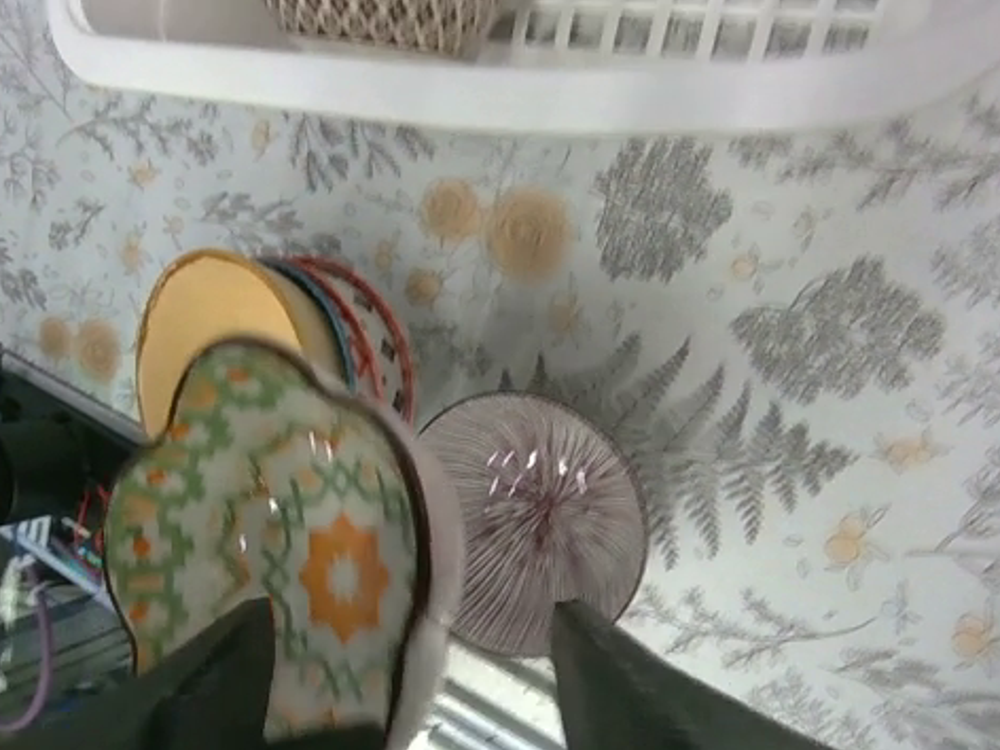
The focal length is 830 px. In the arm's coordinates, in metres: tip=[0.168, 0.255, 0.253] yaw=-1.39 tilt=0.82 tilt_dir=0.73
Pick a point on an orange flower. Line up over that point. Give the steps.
Orange flower: pixel (346, 577)
Going straight down, the gripper lands at: (419, 601)
Offset right in the image ≈ -0.016 m
Offset up in the image ≈ 0.002 m
Image right, in the arm's axes = (cos(yaw), sin(yaw)) = (cos(-1.39), sin(-1.39)) = (0.180, -0.984)
Image up, in the arm's axes = (-sin(yaw), cos(yaw)) = (0.984, 0.180)
Move = offset right * image right + offset up * image up = -0.016 * (0.180, -0.984) + 0.002 * (0.984, 0.180) = (-0.001, 0.016) m
New position = tip + move = (0.168, 0.255) + (-0.001, 0.016) = (0.167, 0.271) m
Distance to move = sqrt((-0.001)^2 + 0.016^2) = 0.016 m
Lined up before the move (within 0.02 m)? 0.016 < 0.02, so yes
